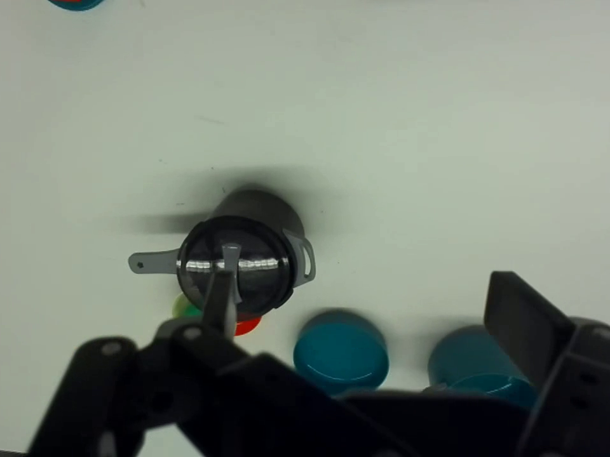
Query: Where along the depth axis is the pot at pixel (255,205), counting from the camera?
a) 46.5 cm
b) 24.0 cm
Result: a
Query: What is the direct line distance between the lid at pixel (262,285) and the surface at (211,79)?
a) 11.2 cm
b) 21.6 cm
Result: b
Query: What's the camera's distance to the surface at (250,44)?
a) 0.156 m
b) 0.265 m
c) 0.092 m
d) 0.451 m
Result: d
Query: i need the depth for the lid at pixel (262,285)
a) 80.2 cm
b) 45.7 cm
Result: b
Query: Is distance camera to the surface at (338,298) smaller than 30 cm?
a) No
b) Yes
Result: a
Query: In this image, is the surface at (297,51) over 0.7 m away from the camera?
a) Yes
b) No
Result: b
